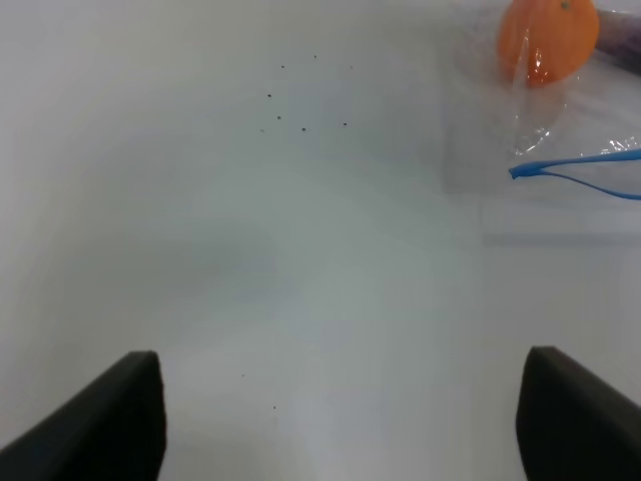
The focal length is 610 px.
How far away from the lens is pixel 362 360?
0.364 metres

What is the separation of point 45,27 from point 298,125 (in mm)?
260

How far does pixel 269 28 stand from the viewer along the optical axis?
550 mm

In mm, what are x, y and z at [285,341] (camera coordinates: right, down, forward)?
(-20, 64, 373)

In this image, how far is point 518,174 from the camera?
1.489ft

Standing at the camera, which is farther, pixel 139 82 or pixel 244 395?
pixel 139 82

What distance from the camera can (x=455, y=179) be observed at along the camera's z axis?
453 mm

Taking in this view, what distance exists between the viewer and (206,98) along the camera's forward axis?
49.9 cm

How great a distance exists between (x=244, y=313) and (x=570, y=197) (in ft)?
0.806

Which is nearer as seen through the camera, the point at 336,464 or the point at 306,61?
the point at 336,464

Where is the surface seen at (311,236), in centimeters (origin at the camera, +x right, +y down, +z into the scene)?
(-0.5, 0.0, 42.3)

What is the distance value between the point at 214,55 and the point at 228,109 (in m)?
0.067

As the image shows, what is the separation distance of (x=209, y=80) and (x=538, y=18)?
269 millimetres

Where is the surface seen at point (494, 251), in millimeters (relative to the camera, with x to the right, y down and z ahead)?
(118, 9, 412)

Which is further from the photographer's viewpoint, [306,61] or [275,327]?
[306,61]

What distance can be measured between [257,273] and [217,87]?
184 mm

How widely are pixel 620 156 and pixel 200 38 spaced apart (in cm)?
35.9

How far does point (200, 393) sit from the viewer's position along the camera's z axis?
13.92 inches

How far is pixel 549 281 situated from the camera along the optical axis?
39.7cm

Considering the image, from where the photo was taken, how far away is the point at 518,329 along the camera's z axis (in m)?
0.375

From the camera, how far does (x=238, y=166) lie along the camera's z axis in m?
0.460
